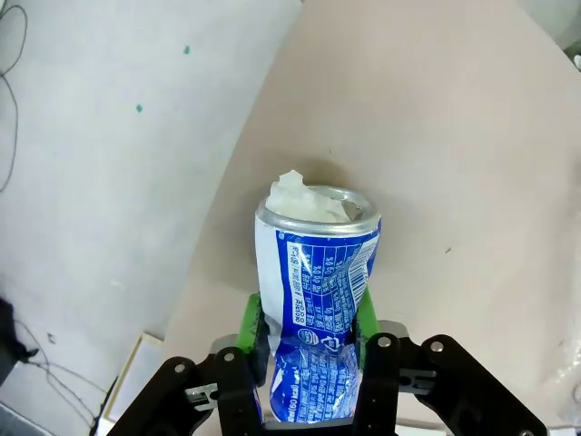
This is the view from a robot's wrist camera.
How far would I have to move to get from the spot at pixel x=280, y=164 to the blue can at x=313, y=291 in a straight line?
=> approximately 2.6 inches
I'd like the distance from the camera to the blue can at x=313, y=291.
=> approximately 4.7 inches
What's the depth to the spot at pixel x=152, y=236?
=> approximately 44.1 inches
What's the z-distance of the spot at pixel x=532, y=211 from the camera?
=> approximately 6.6 inches
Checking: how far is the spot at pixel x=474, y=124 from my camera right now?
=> approximately 5.9 inches
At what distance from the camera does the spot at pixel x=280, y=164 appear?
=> approximately 6.2 inches
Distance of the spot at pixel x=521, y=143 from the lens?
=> approximately 6.0 inches
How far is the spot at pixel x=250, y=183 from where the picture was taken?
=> approximately 6.3 inches
